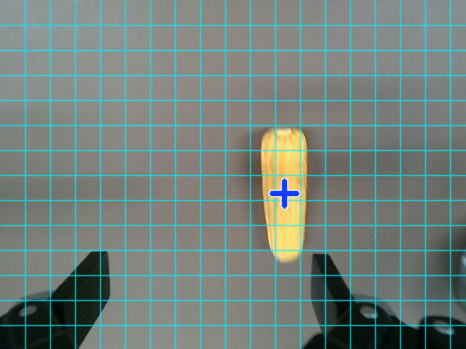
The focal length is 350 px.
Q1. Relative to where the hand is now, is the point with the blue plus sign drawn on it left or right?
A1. Right.

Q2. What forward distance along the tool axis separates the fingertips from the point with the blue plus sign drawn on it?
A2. 19.9 centimetres.

